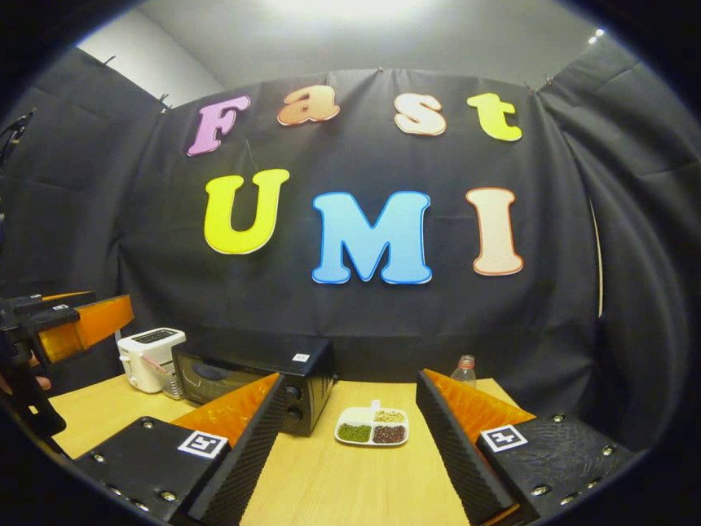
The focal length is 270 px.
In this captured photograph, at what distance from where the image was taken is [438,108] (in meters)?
0.739

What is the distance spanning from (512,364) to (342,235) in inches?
24.79

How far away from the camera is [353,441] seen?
37.9cm

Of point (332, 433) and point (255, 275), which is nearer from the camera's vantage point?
point (332, 433)

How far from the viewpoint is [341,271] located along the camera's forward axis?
659mm

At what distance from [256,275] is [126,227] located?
2.363 ft

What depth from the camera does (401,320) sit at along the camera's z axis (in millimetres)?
632

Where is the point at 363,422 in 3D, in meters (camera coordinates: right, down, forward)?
(0.029, 0.367, 0.437)

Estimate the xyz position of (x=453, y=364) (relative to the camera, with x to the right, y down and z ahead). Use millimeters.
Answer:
(274, 301, 603)

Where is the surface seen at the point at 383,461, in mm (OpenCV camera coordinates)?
(58, 384, 319)

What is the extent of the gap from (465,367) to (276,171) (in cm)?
75.5

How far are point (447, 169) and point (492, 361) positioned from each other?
632 millimetres

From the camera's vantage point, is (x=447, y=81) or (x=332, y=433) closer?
(x=332, y=433)

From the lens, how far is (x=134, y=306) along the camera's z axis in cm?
77.7

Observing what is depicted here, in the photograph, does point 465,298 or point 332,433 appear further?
point 465,298

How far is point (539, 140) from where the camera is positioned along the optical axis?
2.175ft

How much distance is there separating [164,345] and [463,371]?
2.319 ft

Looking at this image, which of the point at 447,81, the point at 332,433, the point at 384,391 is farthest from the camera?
the point at 447,81

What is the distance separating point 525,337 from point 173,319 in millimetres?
1121

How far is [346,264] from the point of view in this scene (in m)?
0.666

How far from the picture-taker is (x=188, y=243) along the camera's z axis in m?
0.743

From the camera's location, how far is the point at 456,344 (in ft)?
1.994

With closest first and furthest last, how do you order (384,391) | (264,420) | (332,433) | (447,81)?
(264,420), (332,433), (384,391), (447,81)
